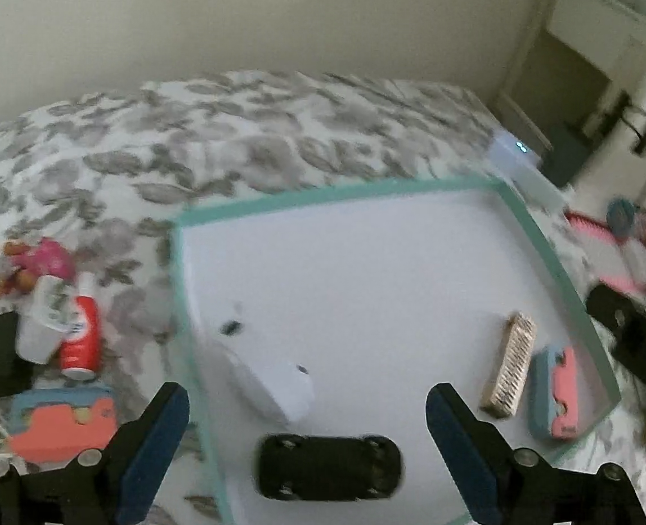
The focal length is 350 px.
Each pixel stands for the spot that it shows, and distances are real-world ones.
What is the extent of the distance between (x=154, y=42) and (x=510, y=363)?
0.533 m

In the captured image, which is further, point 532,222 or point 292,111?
point 292,111

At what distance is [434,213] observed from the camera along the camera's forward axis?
284 mm

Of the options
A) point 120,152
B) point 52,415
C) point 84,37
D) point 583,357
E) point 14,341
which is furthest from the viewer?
point 84,37

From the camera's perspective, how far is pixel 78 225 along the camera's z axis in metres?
0.233

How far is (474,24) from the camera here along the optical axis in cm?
41.5

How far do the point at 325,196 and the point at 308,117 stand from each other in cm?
14.9

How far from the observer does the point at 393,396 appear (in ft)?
0.632

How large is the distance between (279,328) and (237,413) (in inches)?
2.29

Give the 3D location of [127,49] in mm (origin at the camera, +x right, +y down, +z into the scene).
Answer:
(-260, -303, 354)

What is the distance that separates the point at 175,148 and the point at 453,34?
44.9cm

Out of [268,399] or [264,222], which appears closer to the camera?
[268,399]

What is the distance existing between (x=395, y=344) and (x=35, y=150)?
0.431m

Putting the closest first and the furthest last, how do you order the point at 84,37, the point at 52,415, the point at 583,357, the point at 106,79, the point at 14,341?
the point at 52,415, the point at 14,341, the point at 583,357, the point at 84,37, the point at 106,79

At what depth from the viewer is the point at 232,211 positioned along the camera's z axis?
0.228 metres

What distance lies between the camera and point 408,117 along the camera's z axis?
15.03 inches

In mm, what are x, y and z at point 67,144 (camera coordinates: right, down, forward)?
(-280, -140, 292)

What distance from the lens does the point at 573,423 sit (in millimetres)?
174

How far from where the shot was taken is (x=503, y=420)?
188 mm

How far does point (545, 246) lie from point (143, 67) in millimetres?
526

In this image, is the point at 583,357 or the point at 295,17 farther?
the point at 295,17

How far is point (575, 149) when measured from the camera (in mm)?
277

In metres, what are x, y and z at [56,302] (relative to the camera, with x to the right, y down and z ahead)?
(-0.157, 0.020, 0.159)
